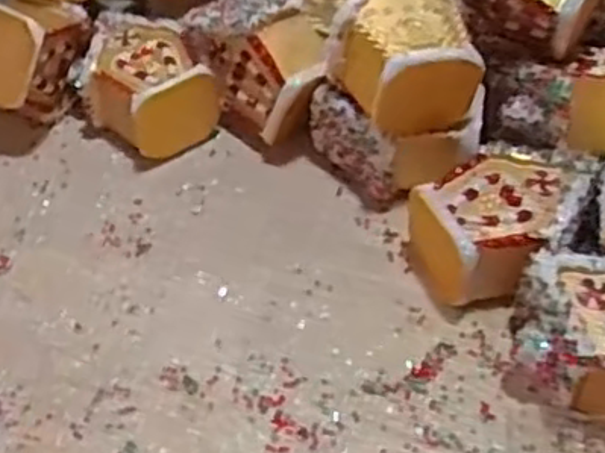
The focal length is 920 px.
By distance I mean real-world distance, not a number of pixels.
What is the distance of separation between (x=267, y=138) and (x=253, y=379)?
132 mm

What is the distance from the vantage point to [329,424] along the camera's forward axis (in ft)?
1.30

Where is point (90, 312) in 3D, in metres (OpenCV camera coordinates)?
(-0.100, 0.041, 0.432)

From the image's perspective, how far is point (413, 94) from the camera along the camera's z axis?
1.376 feet

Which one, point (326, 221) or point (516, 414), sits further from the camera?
point (326, 221)

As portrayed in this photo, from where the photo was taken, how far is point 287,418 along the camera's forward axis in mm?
400

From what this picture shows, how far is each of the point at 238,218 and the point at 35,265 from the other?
0.339 ft

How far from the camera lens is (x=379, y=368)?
0.41 meters

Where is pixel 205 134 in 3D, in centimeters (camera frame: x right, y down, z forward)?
(-5.3, -5.1, 50.1)

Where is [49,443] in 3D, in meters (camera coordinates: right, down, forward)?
(-0.107, 0.092, 0.391)

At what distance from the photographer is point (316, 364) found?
41.5 cm

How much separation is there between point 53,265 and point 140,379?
7.9 centimetres

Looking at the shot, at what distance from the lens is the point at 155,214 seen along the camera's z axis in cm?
47.2

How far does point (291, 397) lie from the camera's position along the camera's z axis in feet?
1.33

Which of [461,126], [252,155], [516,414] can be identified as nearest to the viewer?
[516,414]

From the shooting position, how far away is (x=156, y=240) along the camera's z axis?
1.512 feet

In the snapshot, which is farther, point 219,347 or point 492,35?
point 492,35

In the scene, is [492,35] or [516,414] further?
[492,35]

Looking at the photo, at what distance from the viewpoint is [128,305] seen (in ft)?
1.43

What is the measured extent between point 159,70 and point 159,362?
0.506 feet

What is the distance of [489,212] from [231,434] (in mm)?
148

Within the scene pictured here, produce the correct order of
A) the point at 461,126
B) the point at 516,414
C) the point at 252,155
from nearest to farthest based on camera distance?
the point at 516,414
the point at 461,126
the point at 252,155

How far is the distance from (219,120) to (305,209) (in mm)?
77
